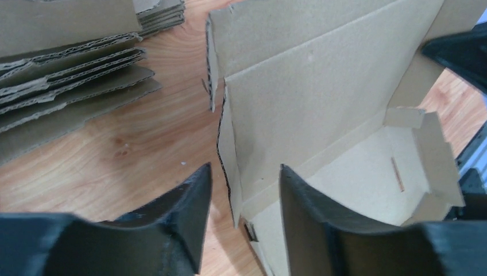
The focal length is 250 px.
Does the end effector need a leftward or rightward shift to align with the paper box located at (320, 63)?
Right
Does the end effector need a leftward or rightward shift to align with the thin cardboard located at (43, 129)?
Left
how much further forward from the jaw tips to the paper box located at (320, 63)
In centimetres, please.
4.6 centimetres
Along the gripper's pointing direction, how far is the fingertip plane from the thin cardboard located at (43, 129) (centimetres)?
1.5 centimetres
